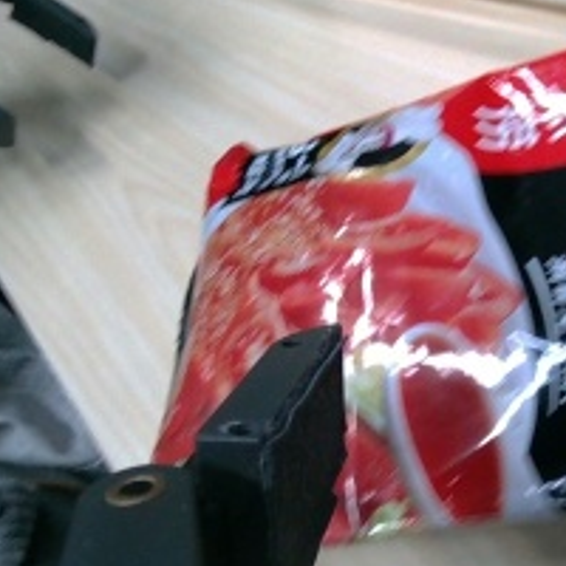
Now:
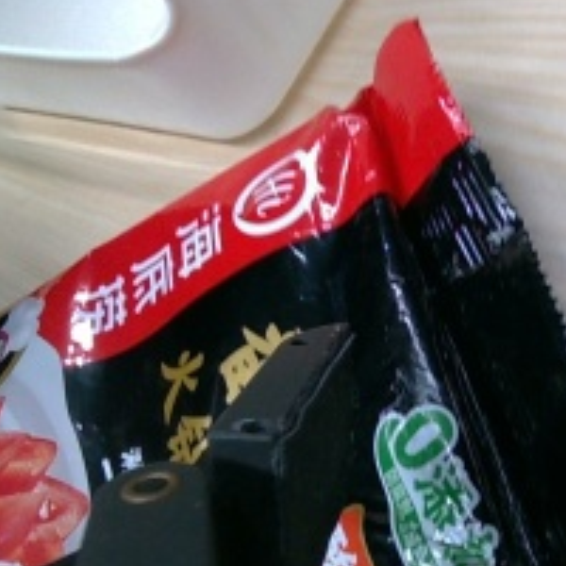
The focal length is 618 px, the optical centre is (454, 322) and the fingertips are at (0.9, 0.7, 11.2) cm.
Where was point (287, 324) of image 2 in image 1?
out of view
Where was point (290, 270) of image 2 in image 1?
out of view
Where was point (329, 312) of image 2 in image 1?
out of view
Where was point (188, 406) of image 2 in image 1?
out of view
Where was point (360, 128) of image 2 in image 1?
out of view
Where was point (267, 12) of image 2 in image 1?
out of view
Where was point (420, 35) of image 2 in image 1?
out of view
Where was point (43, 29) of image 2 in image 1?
out of view
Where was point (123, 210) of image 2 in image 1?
[468, 65]
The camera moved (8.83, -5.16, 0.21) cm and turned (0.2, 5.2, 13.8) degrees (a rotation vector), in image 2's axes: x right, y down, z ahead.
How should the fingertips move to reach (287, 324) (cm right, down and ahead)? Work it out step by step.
Match in image 1: out of view, so can't triangulate
Estimated depth ≈ 14.6 cm
Right of the camera = (x − centre x) × depth / focal length = (287 − 454) × 14.6 / 618 = -3.9 cm
Down from the camera = (y − centre y) × depth / focal length = (324 − 322) × 14.6 / 618 = 0.0 cm
Offset = (right, down, depth) − fingertips = (-3.9, 0.0, 14.6) − (0.9, 0.7, 11.2) = (-4.8, -0.7, 3.4) cm
Between the fingers? no
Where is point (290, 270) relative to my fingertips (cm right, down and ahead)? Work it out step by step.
Match in image 1: out of view, so can't triangulate
Estimated depth ≈ 15.0 cm
Right of the camera = (x − centre x) × depth / focal length = (290 − 454) × 15.0 / 618 = -4.0 cm
Down from the camera = (y − centre y) × depth / focal length = (270 − 322) × 15.0 / 618 = -1.3 cm
Offset = (right, down, depth) − fingertips = (-4.0, -1.3, 15.0) − (0.9, 0.7, 11.2) = (-4.9, -2.0, 3.8) cm
Between the fingers? no
